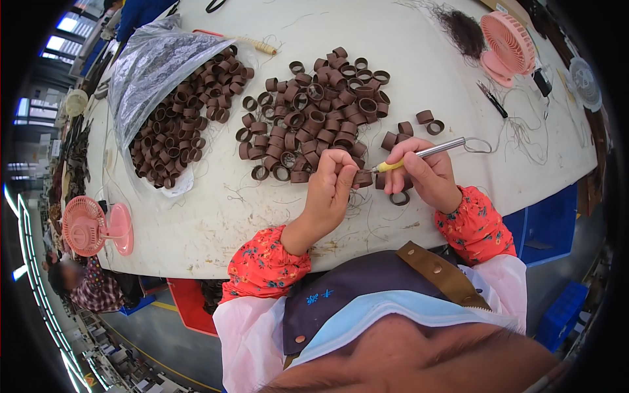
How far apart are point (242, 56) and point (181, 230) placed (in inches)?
16.86

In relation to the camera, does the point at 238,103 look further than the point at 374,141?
Yes

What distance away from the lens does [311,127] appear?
1.077 feet

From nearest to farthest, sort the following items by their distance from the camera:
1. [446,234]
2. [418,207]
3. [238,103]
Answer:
1. [446,234]
2. [418,207]
3. [238,103]

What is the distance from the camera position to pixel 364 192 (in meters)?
0.336

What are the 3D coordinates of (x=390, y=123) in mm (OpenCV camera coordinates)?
(144, -135, 322)

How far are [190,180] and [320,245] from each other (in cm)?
31.8

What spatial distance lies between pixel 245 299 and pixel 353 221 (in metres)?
0.225

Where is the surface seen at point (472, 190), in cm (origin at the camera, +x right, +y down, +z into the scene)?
(25.6, -1.3, 24.1)

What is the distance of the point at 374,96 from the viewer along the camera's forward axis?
0.304 metres

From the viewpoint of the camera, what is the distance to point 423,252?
0.758 ft

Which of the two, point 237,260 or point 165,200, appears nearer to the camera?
point 237,260

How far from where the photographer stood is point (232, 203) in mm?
386

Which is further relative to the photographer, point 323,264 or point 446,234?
point 323,264

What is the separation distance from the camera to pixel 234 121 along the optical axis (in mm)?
382

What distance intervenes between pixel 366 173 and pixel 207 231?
35.1 cm

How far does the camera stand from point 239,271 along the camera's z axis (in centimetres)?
30.7

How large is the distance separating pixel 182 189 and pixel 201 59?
28.5 cm

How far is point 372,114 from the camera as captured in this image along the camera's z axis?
30.4cm

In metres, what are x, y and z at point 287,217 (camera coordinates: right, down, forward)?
(-0.043, 0.034, 0.366)

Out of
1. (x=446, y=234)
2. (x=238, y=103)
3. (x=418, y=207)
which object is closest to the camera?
(x=446, y=234)

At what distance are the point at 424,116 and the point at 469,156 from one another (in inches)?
4.70

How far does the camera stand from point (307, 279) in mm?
347
